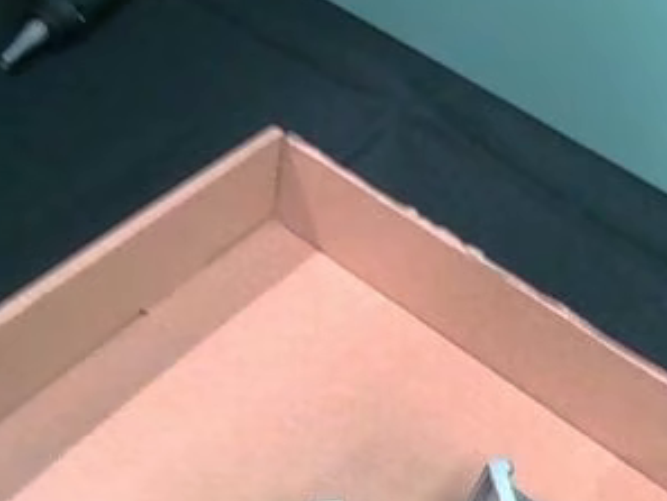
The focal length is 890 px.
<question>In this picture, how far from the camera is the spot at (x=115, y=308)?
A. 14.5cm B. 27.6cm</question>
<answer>B</answer>
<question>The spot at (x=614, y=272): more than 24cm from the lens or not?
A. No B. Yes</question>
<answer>B</answer>
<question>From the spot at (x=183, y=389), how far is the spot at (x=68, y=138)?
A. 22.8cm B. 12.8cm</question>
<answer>B</answer>
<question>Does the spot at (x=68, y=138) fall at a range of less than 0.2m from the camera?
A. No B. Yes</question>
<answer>A</answer>
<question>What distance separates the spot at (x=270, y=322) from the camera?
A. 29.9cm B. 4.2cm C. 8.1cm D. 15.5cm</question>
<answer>A</answer>
